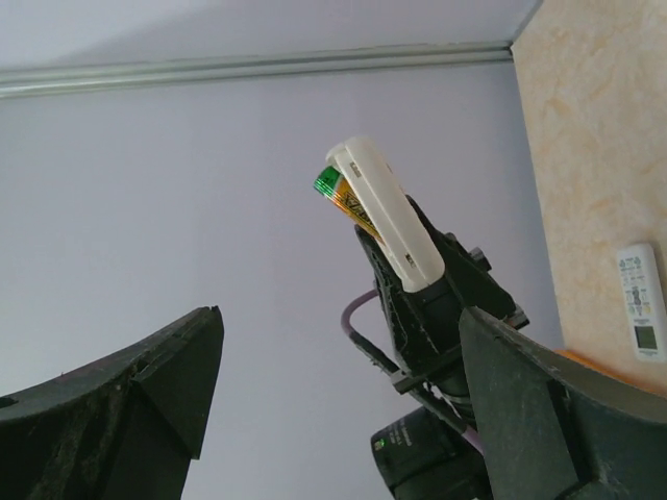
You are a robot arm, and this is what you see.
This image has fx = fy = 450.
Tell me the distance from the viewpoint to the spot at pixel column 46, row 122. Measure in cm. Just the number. 78.7
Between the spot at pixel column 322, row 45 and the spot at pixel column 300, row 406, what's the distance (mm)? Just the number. 613
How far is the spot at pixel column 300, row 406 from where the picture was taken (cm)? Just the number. 72.8
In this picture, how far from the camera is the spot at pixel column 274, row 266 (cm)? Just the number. 76.2
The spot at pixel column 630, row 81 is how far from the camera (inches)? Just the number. 19.7
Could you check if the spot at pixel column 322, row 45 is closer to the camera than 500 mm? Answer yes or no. No.
